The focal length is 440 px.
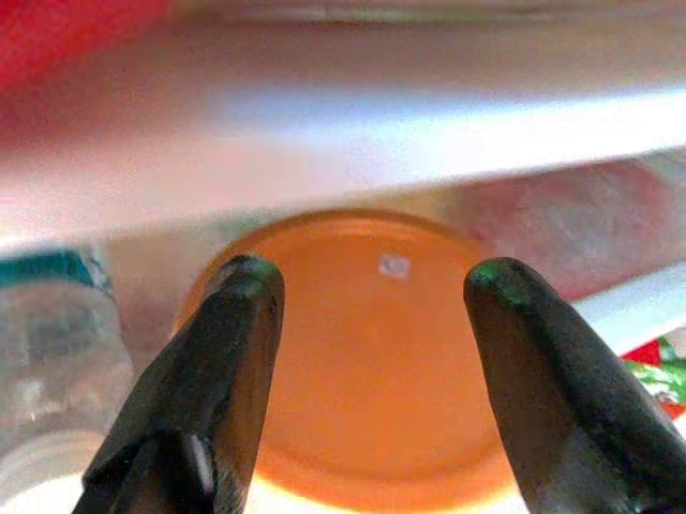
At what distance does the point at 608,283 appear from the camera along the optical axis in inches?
12.33

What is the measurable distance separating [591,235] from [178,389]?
35.9cm

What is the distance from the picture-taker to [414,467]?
0.483 feet

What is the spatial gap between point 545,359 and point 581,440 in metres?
0.012

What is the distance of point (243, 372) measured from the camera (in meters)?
0.065

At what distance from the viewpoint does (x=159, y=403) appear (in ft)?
0.192

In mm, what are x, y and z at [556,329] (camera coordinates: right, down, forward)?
(32, 11, 69)

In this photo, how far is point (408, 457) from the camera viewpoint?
5.87 inches

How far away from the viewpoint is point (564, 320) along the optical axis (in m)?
0.071

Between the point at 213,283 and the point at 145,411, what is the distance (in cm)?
3.4

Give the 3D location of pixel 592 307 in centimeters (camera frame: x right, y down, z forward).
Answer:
(15.8, 3.3, 28.4)

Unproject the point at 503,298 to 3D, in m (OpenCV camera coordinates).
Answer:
(0.028, 0.008, 0.080)

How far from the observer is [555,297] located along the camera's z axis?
0.080 m

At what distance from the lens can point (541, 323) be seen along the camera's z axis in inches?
2.76

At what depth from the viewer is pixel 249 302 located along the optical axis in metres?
0.075

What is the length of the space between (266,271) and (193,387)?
37 mm
